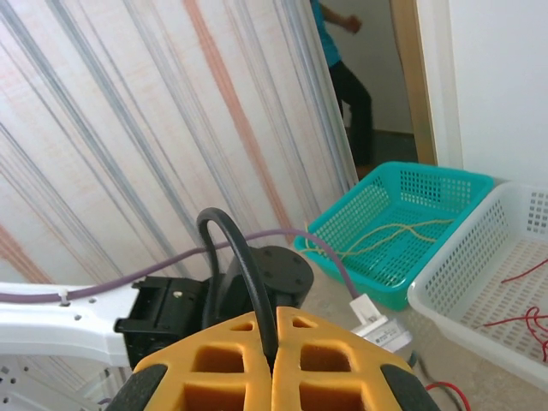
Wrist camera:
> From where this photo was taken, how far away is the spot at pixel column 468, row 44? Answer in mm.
approximately 630 mm
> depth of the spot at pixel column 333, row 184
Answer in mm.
approximately 1014 mm
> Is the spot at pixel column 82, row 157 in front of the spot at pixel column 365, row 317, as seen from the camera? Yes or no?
no
